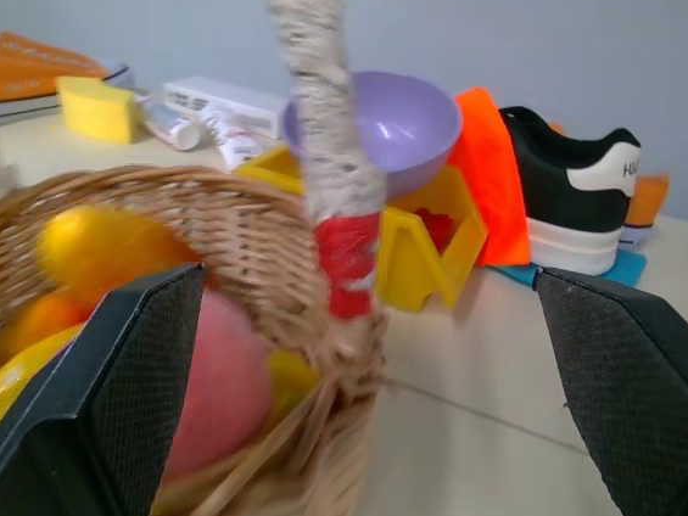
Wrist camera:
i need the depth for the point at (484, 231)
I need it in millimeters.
395 mm.
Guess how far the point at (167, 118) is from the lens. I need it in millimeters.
588 mm.
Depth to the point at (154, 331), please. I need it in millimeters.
73 mm.
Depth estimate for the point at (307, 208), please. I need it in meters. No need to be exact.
0.13 m.
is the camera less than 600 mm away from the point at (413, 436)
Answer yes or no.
Yes.
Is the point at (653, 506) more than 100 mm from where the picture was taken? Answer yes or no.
No.
